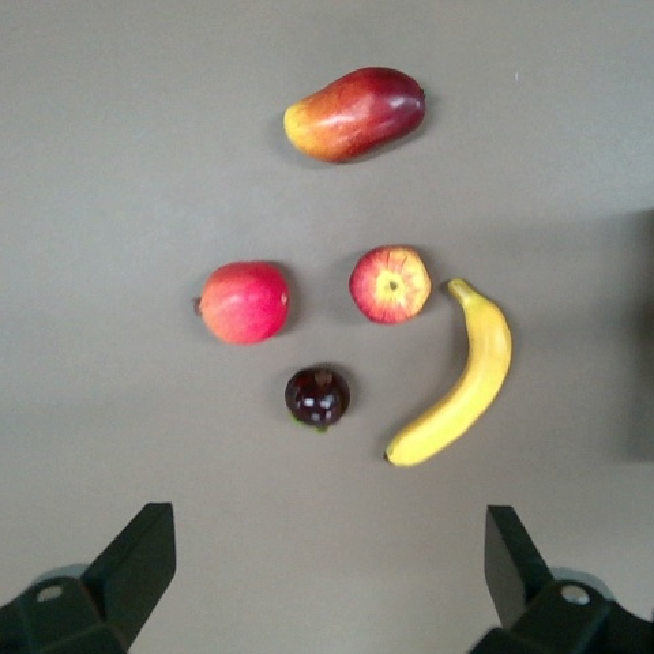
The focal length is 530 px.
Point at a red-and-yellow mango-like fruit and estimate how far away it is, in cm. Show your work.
Location: (368, 108)
Edge pixels: (295, 145), (417, 84)
Size in the image = √((417 − 295)² + (145 − 84)²) = 136 px
Physical size ≈ 11.4 cm
Distance = focal length × physical size ÷ size in the image = 530 × 11.4 ÷ 136 = 44.4 cm
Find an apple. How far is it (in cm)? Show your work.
Location: (390, 282)
Edge pixels: (372, 249), (407, 320)
Size in the image = √((407 − 372)² + (320 − 249)²) = 79 px
Physical size ≈ 6.8 cm
Distance = focal length × physical size ÷ size in the image = 530 × 6.8 ÷ 79 = 45.6 cm
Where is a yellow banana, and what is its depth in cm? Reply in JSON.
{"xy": [450, 416], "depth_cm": 49.9}
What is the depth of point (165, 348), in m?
0.539
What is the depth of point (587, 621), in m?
0.096
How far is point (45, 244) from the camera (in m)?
0.524
